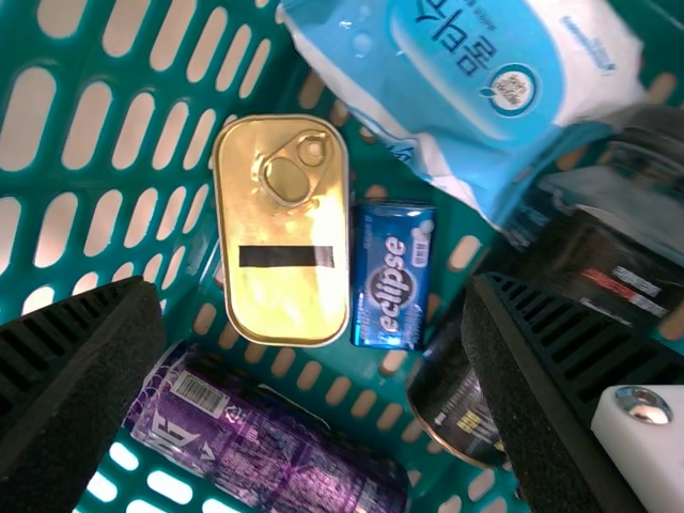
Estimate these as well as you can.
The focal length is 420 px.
How far does the camera sit from the small blue pack @ x=392, y=276? ~205mm
The gold tin @ x=284, y=230 or the purple can @ x=257, y=438: which one is nearer the camera? The gold tin
what depth is the spot at x=423, y=203 at ~205mm
What's the camera depth reading for the spot at x=172, y=156? ~157mm
Tell which is farther away: the spot at x=190, y=366 or the spot at x=269, y=257. The spot at x=190, y=366
Depth of the spot at x=415, y=375 from the viewer? ~206mm
